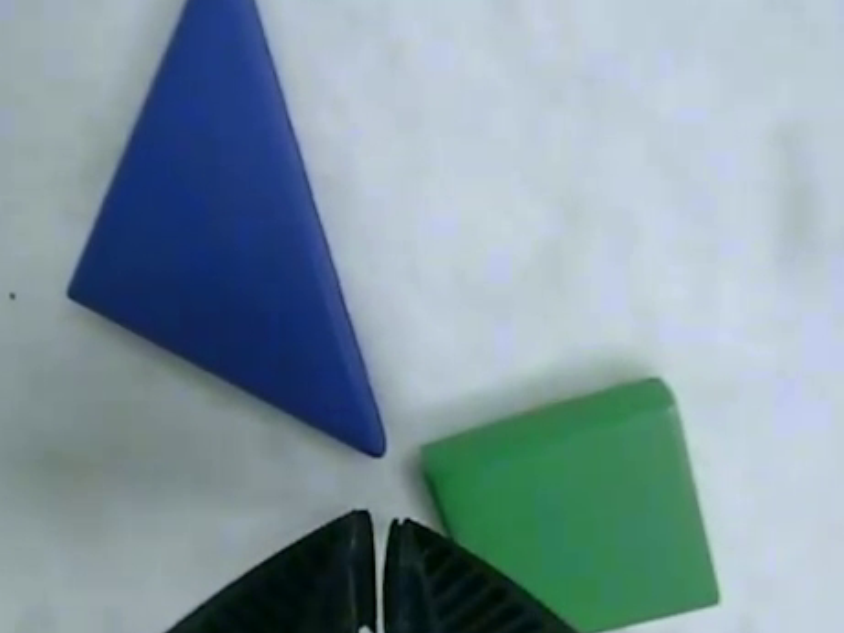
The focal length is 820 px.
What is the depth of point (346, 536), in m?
0.119
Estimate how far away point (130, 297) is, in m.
0.108
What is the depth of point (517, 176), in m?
0.106
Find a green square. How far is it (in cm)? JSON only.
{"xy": [577, 509], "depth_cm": 11.6}
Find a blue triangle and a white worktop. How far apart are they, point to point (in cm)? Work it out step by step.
Blue triangle: pixel (222, 247), depth: about 10.4 cm
White worktop: pixel (762, 156), depth: about 10.4 cm
Difference across the image: about 6.9 cm
Depth difference = 10.4 - 10.4 = 0.0 cm
Total distance = sqrt(difference across the image^2 + depth difference^2) = sqrt(6.9^2 + 0.0^2) = 6.9 cm
